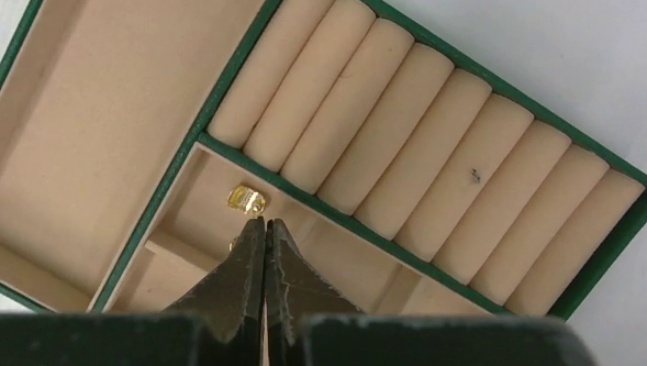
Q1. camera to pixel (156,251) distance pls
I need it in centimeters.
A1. approximately 16.4 centimeters

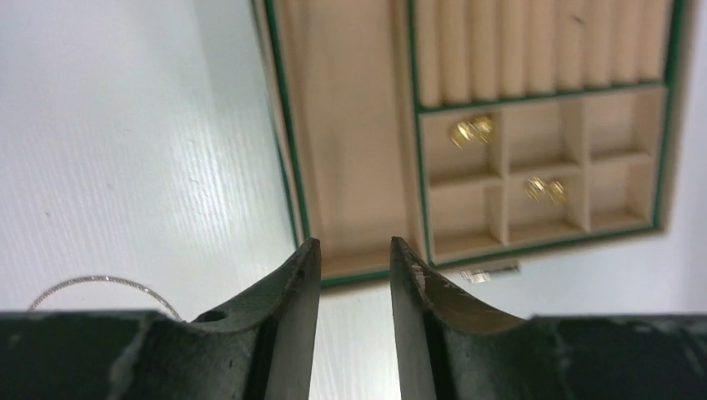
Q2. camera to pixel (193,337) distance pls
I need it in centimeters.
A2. approximately 4.0 centimeters

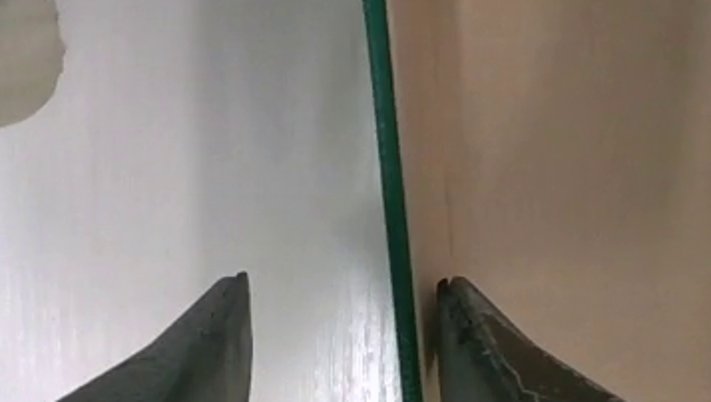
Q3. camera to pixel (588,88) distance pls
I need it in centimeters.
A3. approximately 14.1 centimeters

